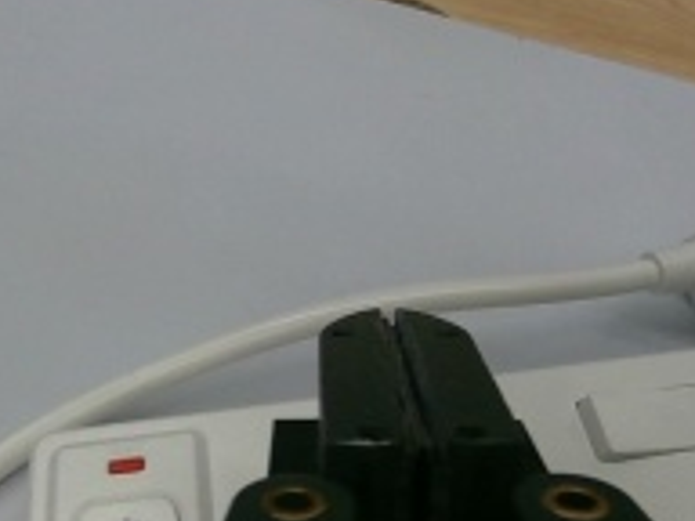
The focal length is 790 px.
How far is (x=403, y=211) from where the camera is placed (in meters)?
0.23

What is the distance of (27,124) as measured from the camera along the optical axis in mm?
246

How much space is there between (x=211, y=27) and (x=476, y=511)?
241 mm

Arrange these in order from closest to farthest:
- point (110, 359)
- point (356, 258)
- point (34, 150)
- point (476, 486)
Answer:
point (476, 486), point (110, 359), point (356, 258), point (34, 150)

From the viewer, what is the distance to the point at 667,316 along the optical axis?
0.670 feet

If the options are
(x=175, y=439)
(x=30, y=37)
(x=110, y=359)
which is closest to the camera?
(x=175, y=439)

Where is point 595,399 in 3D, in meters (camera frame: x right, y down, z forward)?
(0.048, 0.027, 0.152)

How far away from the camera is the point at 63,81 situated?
261 millimetres

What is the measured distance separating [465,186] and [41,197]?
0.402 feet

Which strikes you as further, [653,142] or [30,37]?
[30,37]

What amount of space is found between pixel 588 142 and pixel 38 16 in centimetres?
19.5

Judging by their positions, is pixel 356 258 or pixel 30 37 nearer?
pixel 356 258

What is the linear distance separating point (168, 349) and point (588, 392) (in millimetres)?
99

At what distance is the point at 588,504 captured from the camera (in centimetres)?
7.1

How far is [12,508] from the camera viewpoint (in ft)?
0.53

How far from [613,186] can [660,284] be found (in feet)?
0.19

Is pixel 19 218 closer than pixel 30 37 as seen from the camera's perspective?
Yes

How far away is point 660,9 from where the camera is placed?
1.097 feet

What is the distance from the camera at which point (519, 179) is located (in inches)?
9.27

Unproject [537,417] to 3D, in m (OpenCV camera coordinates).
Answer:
(0.037, 0.031, 0.152)

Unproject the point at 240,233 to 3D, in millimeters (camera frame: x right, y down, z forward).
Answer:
(-30, -7, 219)

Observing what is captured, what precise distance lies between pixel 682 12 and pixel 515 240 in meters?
0.17

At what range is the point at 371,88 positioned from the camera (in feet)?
0.86
